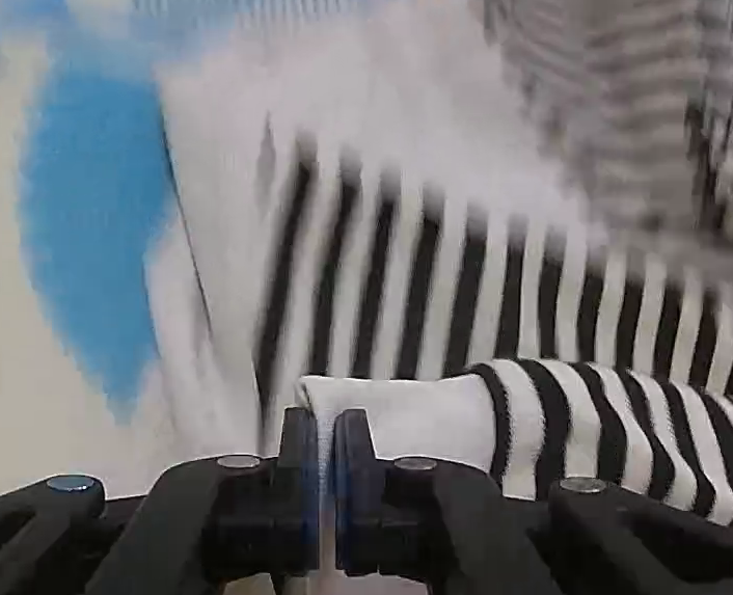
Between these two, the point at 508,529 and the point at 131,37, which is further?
the point at 131,37

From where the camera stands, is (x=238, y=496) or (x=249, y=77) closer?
(x=238, y=496)

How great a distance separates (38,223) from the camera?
0.25 metres

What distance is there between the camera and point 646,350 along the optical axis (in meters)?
0.25

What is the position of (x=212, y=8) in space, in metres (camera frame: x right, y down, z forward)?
(-0.066, -0.124, 0.305)

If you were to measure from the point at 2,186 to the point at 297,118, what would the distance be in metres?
0.11

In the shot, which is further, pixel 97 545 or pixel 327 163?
pixel 327 163

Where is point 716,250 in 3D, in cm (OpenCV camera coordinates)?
(13.9, -1.6, 27.7)

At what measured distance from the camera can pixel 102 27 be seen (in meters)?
0.29

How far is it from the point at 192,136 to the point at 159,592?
7.48 inches

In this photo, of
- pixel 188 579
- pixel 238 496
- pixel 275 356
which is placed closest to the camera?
pixel 188 579

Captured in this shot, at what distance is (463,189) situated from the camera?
0.858ft

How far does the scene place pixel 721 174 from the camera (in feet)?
0.90

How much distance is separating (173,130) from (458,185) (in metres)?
0.10

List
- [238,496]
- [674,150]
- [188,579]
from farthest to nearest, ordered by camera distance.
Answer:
[674,150], [238,496], [188,579]

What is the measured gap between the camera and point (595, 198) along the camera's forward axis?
279 millimetres

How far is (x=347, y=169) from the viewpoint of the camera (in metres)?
0.24

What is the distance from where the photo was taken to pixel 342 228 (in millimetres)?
234

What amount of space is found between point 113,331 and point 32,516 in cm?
16.3

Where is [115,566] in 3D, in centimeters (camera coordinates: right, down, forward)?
(-2.6, 2.8, 7.2)

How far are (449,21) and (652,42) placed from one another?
92 mm

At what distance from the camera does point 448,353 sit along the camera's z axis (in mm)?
236

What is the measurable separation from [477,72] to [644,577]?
246 millimetres
